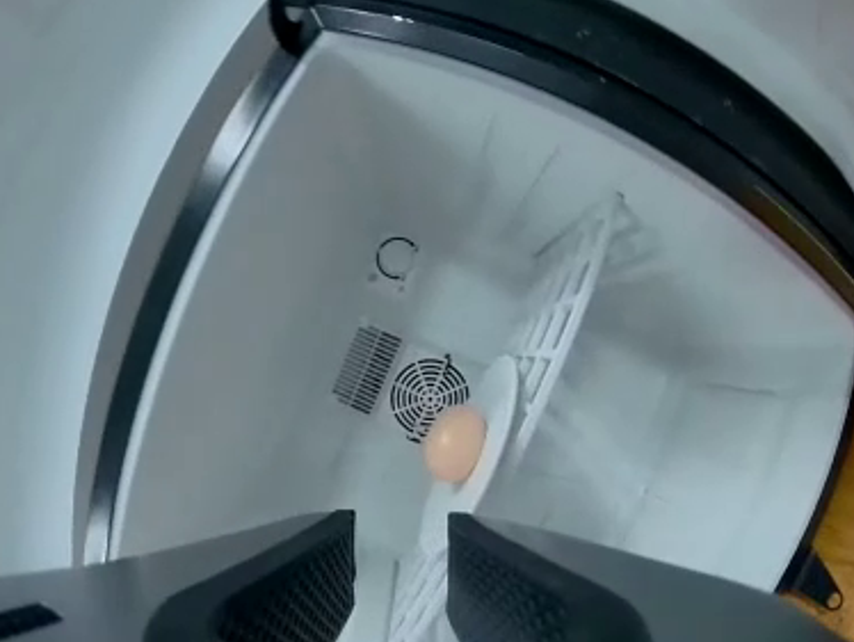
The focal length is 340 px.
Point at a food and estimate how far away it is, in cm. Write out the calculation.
Position in the image: (453, 446)
Endpoints: (439, 481), (470, 405)
Apparent size = sqrt((470 - 439)**2 + (481 - 405)**2) = 82 px
Real size ~ 5.7 cm
Distance from the camera = focal length * real size / apparent size = 340 * 5.7 / 82 = 23.6 cm
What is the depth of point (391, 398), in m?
0.35
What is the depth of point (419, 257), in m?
0.35
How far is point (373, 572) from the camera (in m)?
0.30
